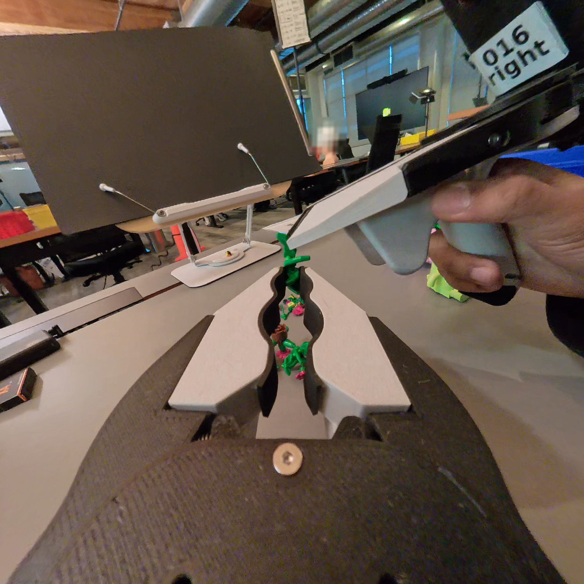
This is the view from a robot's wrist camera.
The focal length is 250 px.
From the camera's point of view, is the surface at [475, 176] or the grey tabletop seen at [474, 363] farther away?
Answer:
the grey tabletop seen at [474, 363]
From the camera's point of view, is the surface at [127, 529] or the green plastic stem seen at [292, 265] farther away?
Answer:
the green plastic stem seen at [292, 265]
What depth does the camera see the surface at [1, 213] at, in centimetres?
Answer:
119.6 cm
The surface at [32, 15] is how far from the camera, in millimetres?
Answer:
3331 mm
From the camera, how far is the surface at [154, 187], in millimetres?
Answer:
400 mm
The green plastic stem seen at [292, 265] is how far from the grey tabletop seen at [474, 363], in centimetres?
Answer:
18.3 cm
